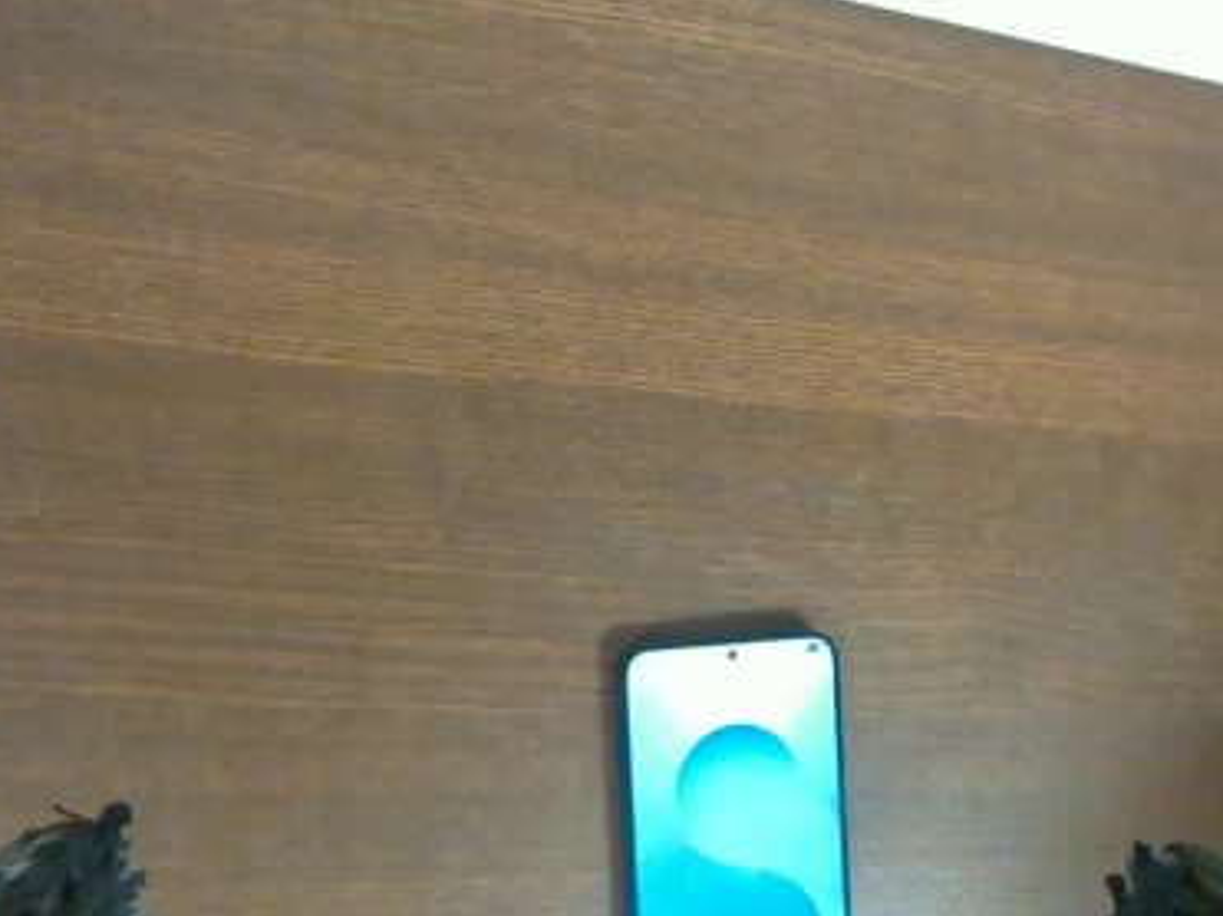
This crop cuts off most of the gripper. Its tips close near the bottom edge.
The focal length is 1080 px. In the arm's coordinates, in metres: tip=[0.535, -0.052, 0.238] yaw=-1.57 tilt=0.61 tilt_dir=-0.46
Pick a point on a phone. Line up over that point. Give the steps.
Phone: pixel (730, 703)
Going straight down, the gripper lands at: (407, 682)
Gap right in the picture ≈ 0.102 m
Gap up in the picture ≈ -0.007 m
Picture right, in the arm's axes = (cos(yaw), sin(yaw)) = (cos(-1.57), sin(-1.57)) = (0.001, -1.000)
Picture up, in the arm's axes = (-sin(yaw), cos(yaw)) = (1.000, 0.001)
Move = gap right × picture right + gap up × picture up = 0.102 × (0.001, -1.000) + (-0.007) × (1.000, 0.001) = (-0.007, -0.102) m
Goal = tip + move = (0.535, -0.052) + (-0.007, -0.102) = (0.528, -0.154) m
Length of the move = √((-0.007)² + (-0.102)²) = 0.102 m
Lined up before the move (within 0.02 m)? 0.102 ≥ 0.02, so no
